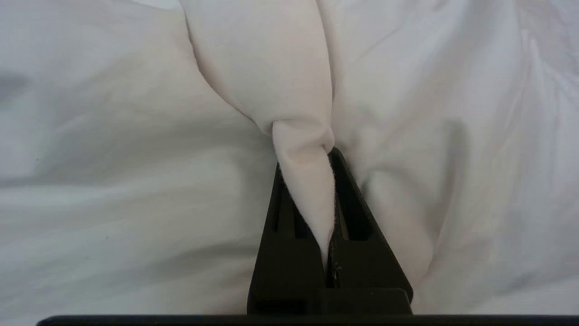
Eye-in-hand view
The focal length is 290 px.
**Question:** what is distance of the point at x=360, y=76 to the camera
I need it in inches. Tell me briefly.
**Answer:** Estimated at 5.9 inches.

**Question:** Estimate the distance from the camera to the point at x=356, y=95. I need it in inches. Tell me briefly.
**Answer:** It's about 5.9 inches away.

**Question:** Distance, the point at x=360, y=76 to the point at x=356, y=95, in inches? Tell me briefly.
**Answer:** Around 0.4 inches.

